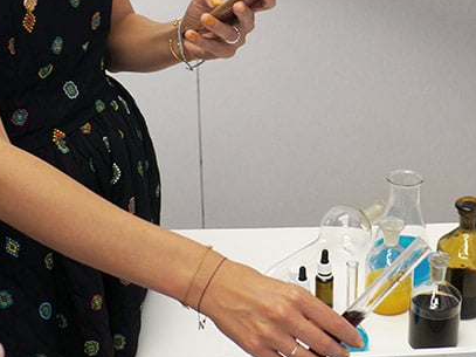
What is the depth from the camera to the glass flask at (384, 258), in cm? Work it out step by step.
Opposite edges: (389, 218), (388, 316)
Real size across the line of sight ≈ 13.4 cm
Size in the image = √((389 - 388)² + (316 - 218)²) = 98 px
Focal length ≈ 1000 px
Depth = focal length · real size / size in the image = 1000 · 13.4 / 98 = 136.7 cm
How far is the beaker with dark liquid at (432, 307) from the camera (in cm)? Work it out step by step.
Opposite edges: (438, 251), (432, 349)
Real size across the line of sight ≈ 12.6 cm
Size in the image = √((438 - 432)² + (349 - 251)²) = 98 px
Depth = focal length · real size / size in the image = 1000 · 12.6 / 98 = 128.6 cm
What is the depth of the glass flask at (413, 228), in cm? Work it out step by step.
Opposite edges: (402, 169), (412, 289)
Real size across the line of sight ≈ 16.7 cm
Size in the image = √((412 - 402)² + (289 - 169)²) = 120 px
Depth = focal length · real size / size in the image = 1000 · 16.7 / 120 = 139.2 cm
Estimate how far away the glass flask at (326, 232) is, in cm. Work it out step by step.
Opposite edges: (293, 281), (375, 202)
Real size across the line of sight ≈ 16.4 cm
Size in the image = √((375 - 293)² + (281 - 202)²) = 114 px
Depth = focal length · real size / size in the image = 1000 · 16.4 / 114 = 143.9 cm
